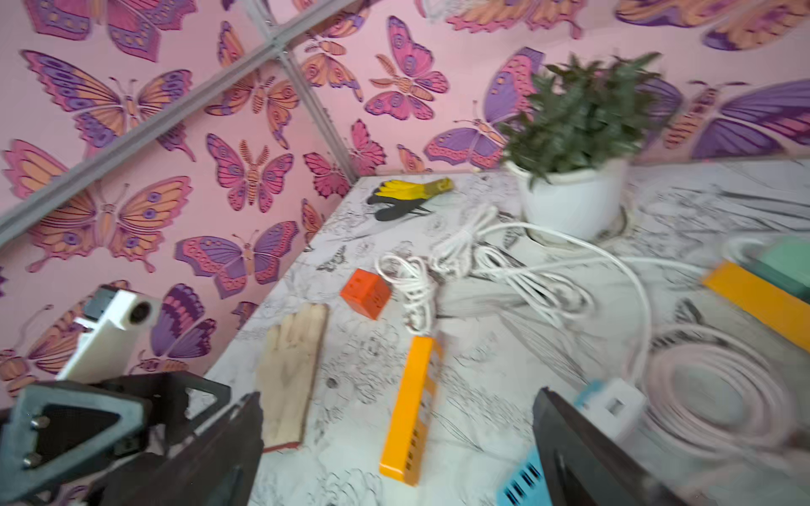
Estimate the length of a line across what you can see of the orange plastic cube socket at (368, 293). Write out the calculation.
Physical size ≈ 7.7 cm
Endpoints: (348, 281), (385, 304)
Size in pixels = √((385 − 348)² + (304 − 281)²) = 44 px
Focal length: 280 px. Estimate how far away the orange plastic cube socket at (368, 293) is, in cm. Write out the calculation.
Depth = focal length × physical size / size in pixels = 280 × 7.7 / 44 = 49.0 cm
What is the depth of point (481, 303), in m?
0.455
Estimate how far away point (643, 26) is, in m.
0.406
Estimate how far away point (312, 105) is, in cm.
81.9
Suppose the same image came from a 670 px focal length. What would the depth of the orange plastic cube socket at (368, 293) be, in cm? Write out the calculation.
Depth = focal length × physical size / size in pixels = 670 × 7.7 / 44 = 117.2 cm
